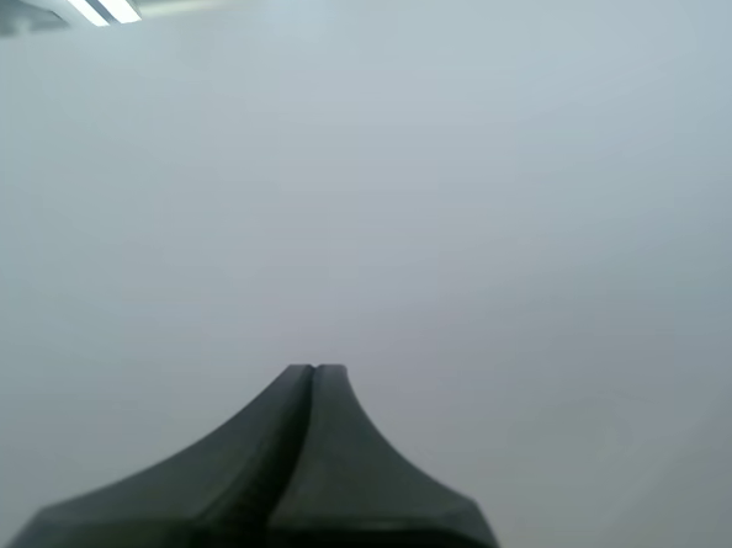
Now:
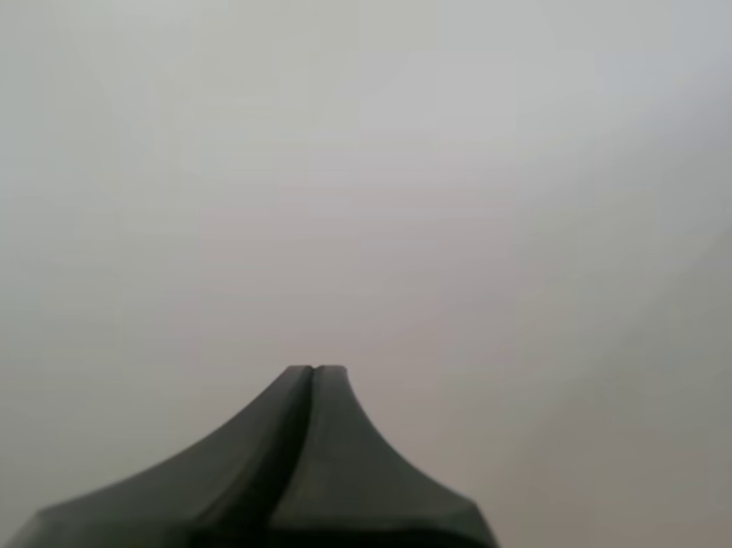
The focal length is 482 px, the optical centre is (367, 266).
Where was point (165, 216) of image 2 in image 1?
[48, 387]
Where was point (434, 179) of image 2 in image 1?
[415, 311]
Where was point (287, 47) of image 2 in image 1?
[200, 135]
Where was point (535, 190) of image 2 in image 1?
[542, 315]
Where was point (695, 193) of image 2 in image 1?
[726, 303]
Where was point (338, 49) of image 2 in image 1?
[274, 137]
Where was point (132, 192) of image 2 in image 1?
out of view
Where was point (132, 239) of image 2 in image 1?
[2, 423]
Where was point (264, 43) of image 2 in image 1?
[165, 131]
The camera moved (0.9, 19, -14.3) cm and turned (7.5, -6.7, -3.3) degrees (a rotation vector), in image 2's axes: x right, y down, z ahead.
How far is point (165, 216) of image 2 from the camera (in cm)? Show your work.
In image 1: (48, 387)
Lens distortion: small
Without the rotation = (48, 387) rotated by (-7.5, 6.7, 3.3) degrees = (106, 429)
Shift in y = 429 − 216 = 213 px
Pixels from centre = 429 − 266 = 163 px
Depth = (focal length × move down − pixels from centre × move ahead) ÷ shift = (482 × 19 − 163 × (-14.3)) ÷ 213 = (9158 − (-2330.9)) ÷ 213 = 11488.9 ÷ 213 = 53.9 cm
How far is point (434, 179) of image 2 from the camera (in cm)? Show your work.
In image 1: (415, 311)
Lens distortion: small
Without the rotation = (415, 311) rotated by (-7.5, 6.7, 3.3) degrees = (470, 382)
Shift in y = 382 − 179 = 203 px
Pixels from centre = 382 − 266 = 116 px
Depth = (focal length × move down − pixels from centre × move ahead) ÷ shift = (482 × 19 − 116 × (-14.3)) ÷ 203 = (9158 − (-1658.8)) ÷ 203 = 10816.8 ÷ 203 = 53.3 cm
